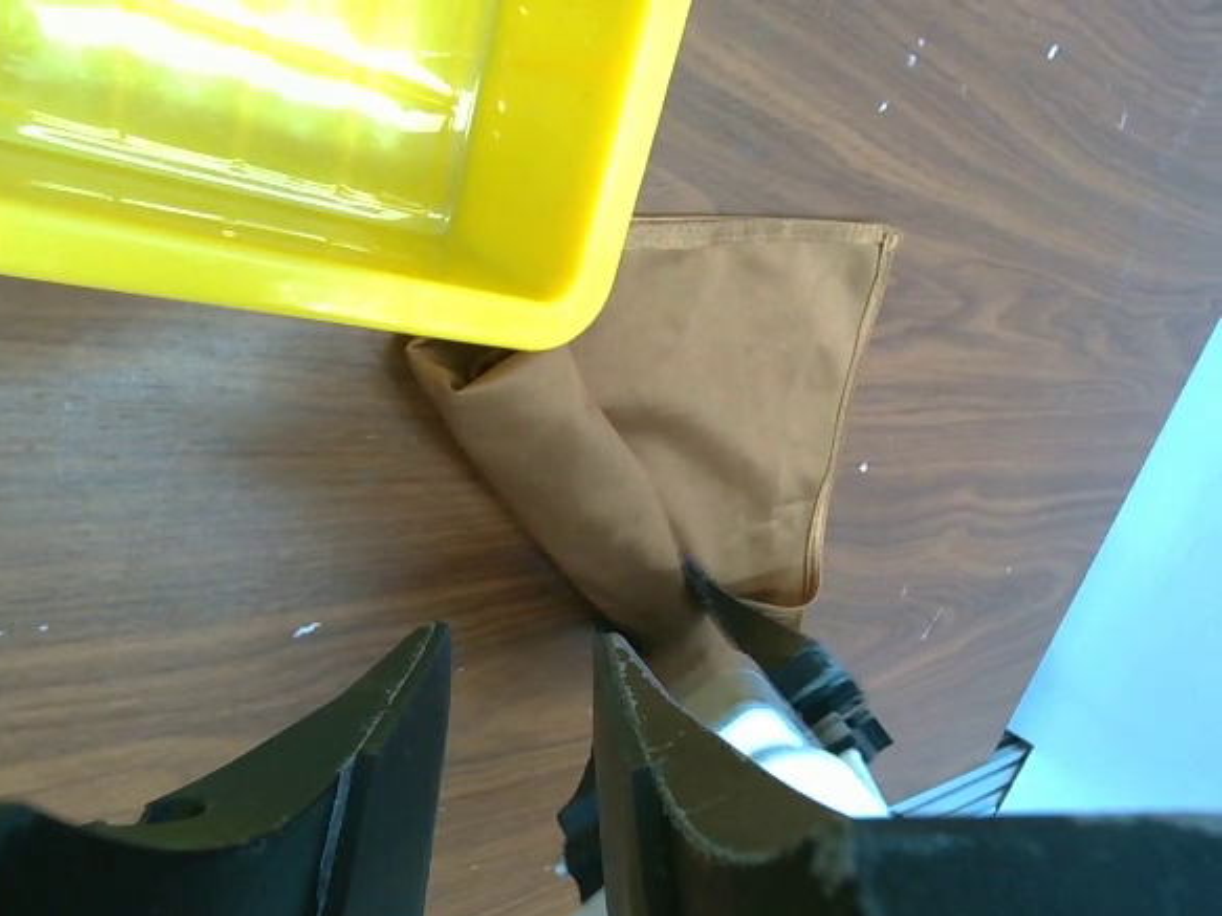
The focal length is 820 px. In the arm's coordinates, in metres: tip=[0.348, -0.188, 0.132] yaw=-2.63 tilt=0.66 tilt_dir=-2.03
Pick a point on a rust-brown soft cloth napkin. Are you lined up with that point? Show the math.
Rust-brown soft cloth napkin: at (650, 441)
Where the gripper would land if lowered straight down: (309, 433)
Gap right in the picture ~ 0.128 m
Gap up in the picture ~ -0.032 m
Picture right, in the arm's axes = (cos(yaw), sin(yaw)) = (cos(-2.63), sin(-2.63)) = (-0.872, -0.490)
Picture up, in the arm's axes = (-sin(yaw), cos(yaw)) = (0.490, -0.872)
Move = gap right * picture right + gap up * picture up = 0.128 * (-0.872, -0.490) + (-0.032) * (0.490, -0.872) = (-0.127, -0.035) m
Goal = tip + move = (0.348, -0.188) + (-0.127, -0.035) = (0.221, -0.223) m
Length of the move = sqrt((-0.127)**2 + (-0.035)**2) = 0.132 m
Lined up (within 0.02 m)? 0.132 >= 0.02, so no
